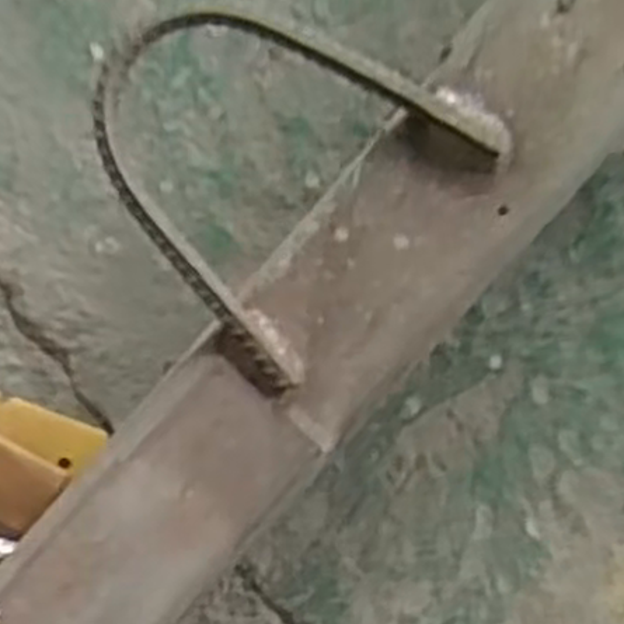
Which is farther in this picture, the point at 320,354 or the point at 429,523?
the point at 429,523

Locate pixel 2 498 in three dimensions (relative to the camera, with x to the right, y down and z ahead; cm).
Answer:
(-20.3, 12.2, 71.6)

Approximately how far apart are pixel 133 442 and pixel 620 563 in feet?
1.152

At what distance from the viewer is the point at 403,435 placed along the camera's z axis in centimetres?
74.1

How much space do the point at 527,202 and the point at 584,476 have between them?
225 millimetres

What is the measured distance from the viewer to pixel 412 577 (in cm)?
75.0

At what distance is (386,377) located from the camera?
2.064 ft

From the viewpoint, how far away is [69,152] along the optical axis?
0.714 metres

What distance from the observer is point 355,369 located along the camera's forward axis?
62.4cm

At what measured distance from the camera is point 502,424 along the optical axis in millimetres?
758

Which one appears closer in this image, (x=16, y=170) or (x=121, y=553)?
(x=121, y=553)

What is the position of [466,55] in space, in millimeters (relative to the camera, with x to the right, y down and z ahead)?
(83, -139, 615)

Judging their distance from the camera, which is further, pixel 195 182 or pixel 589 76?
pixel 195 182

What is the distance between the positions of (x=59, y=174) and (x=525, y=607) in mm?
426

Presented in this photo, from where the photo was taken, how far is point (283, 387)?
0.607m

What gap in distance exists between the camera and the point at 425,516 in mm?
750

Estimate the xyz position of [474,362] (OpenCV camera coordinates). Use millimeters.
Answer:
(108, 34, 750)

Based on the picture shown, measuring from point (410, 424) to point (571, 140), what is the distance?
222 millimetres

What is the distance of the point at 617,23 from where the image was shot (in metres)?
0.613

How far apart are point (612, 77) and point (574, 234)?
0.147 metres

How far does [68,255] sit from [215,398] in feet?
0.592
